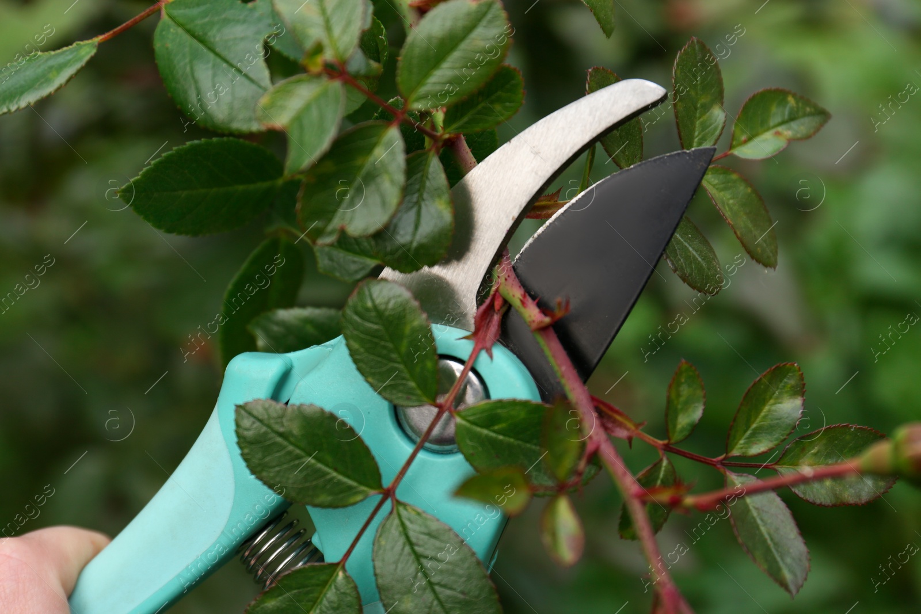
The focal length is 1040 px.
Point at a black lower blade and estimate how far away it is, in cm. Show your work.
Pixel: (601, 259)
Opposite edges: (525, 365), (702, 147)
Span in pixels = √((702 - 525)² + (365 - 147)²) = 281 px
Physical span ≈ 5.4 cm
Distance = focal length × physical span / span in pixels = 1040 × 5.4 / 281 = 20.0 cm
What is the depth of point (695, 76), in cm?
21.2
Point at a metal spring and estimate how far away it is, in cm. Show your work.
Pixel: (276, 550)
Opposite edges: (244, 564), (308, 538)
Span in pixels = √((308 - 244)² + (564 - 538)²) = 69 px
Physical span ≈ 1.4 cm
Distance = focal length × physical span / span in pixels = 1040 × 1.4 / 69 = 21.1 cm
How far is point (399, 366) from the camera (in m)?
0.189
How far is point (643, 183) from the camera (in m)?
0.199
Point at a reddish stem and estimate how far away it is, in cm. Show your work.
Pixel: (417, 449)
Opposite edges: (343, 563), (482, 346)
Span in pixels = √((482 - 343)² + (563 - 346)²) = 258 px
Physical span ≈ 4.7 cm
Distance = focal length × physical span / span in pixels = 1040 × 4.7 / 258 = 18.9 cm
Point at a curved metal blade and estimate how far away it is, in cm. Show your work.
Pixel: (513, 195)
Opposite edges: (419, 300), (626, 79)
Span in pixels = √((626 - 419)² + (300 - 79)²) = 303 px
Physical span ≈ 5.9 cm
Distance = focal length × physical span / span in pixels = 1040 × 5.9 / 303 = 20.3 cm
